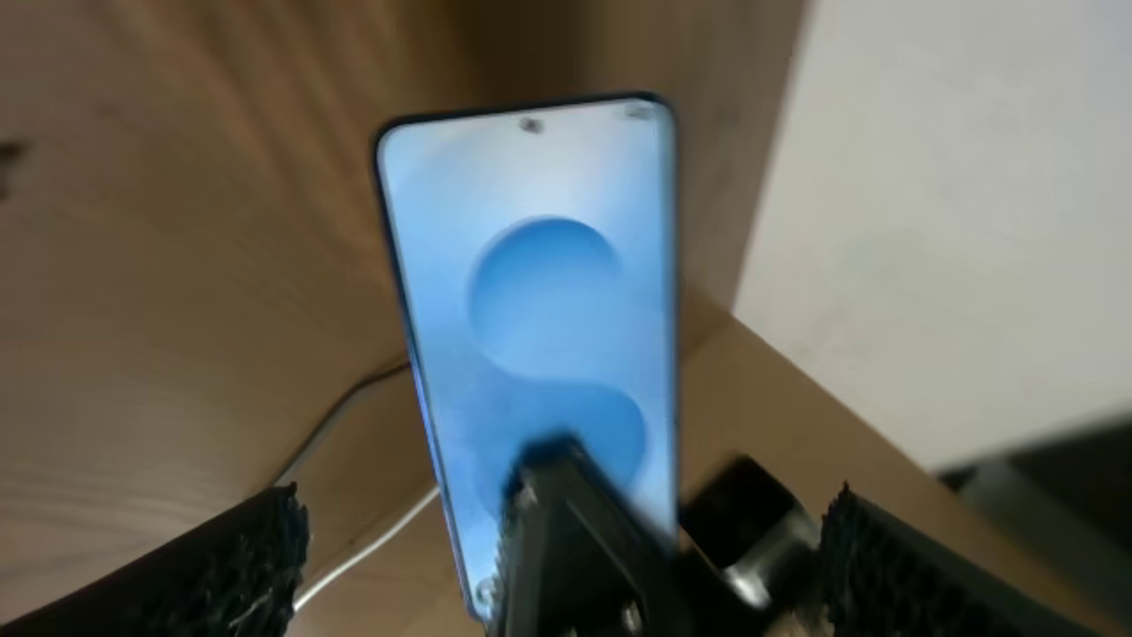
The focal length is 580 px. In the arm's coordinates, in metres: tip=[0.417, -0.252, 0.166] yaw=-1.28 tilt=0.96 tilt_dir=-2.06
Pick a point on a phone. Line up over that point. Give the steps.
Phone: at (527, 191)
Going straight down, the gripper lands at: (121, 53)
Offset right in the image ~ 0.050 m
Offset up in the image ~ -0.009 m
Image right, in the arm's axes = (cos(yaw), sin(yaw)) = (cos(-1.28), sin(-1.28)) = (0.287, -0.958)
Image up, in the arm's axes = (-sin(yaw), cos(yaw)) = (0.958, 0.287)
Move = offset right * image right + offset up * image up = 0.050 * (0.287, -0.958) + (-0.009) * (0.958, 0.287) = (0.006, -0.050) m
Target = tip + move = (0.417, -0.252) + (0.006, -0.050) = (0.423, -0.302) m
Length of the move = sqrt(0.006**2 + (-0.050)**2) = 0.050 m
Lined up before moving (within 0.02 m)? 0.050 >= 0.02, so no
